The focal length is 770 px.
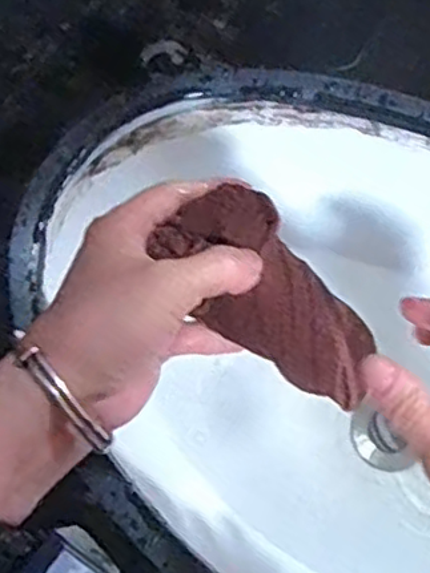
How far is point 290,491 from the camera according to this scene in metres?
0.561

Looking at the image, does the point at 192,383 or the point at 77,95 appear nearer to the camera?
the point at 77,95

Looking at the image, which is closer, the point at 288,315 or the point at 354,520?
the point at 288,315

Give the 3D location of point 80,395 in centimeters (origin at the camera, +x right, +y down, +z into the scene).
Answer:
(-5.1, 4.2, 30.3)

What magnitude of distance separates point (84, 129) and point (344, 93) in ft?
0.555

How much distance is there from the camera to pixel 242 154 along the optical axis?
0.913m

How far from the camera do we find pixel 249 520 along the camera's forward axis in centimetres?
54.8

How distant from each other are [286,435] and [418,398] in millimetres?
271

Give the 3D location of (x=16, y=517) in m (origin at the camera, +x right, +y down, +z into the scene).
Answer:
(-0.076, 0.089, 0.309)

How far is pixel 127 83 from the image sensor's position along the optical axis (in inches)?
19.75

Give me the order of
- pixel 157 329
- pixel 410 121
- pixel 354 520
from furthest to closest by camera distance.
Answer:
pixel 354 520 → pixel 410 121 → pixel 157 329

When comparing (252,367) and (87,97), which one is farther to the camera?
(252,367)

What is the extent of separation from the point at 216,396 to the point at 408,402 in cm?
27.5

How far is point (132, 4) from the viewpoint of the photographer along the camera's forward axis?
0.523 meters

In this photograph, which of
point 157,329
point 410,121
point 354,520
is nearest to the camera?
point 157,329

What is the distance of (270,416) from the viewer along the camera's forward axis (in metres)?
0.582

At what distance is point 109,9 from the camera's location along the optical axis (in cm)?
52.3

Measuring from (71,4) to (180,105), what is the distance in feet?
0.345

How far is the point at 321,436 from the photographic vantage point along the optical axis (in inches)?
22.72

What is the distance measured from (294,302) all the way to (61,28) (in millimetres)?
286

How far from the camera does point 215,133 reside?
1.763 ft

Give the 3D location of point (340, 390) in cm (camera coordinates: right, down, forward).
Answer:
(5.8, 4.8, 35.9)
